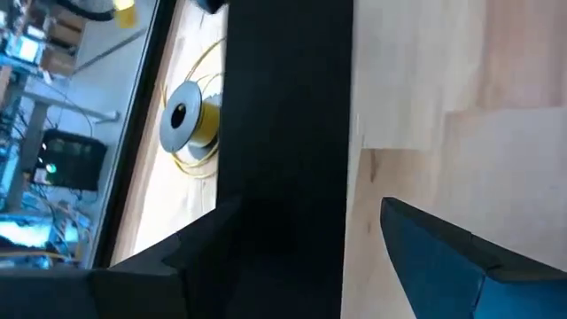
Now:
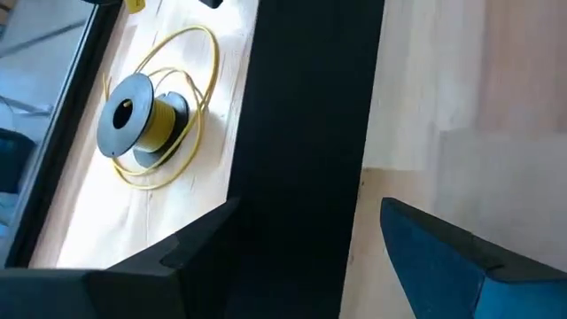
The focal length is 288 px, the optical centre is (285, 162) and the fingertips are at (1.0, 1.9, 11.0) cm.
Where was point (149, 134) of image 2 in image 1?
[200, 131]
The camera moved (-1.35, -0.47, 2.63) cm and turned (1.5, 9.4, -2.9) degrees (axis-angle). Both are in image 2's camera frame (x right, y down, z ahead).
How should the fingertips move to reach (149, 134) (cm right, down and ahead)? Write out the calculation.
Match in image 1: (200, 131)
Lens distortion: small
With the camera's turn undone = (200, 131) rotated by (-1.5, -9.4, 2.9) degrees = (147, 131)
Parallax in y = 131 - 134 = -3 px, too small to triangulate
Estimated depth ~ 20.7 cm
Right of the camera = (x - centre x) * depth / focal length = (149 - 285) * 20.7 / 288 = -9.8 cm
Down from the camera = (y - centre y) * depth / focal length = (134 - 162) * 20.7 / 288 = -2.0 cm
From the fingertips = (right, down, depth) - fingertips = (-9.8, -2.0, 20.7) - (1.0, 1.9, 11.0) = (-10.8, -3.9, 9.7) cm
Between the fingers? no
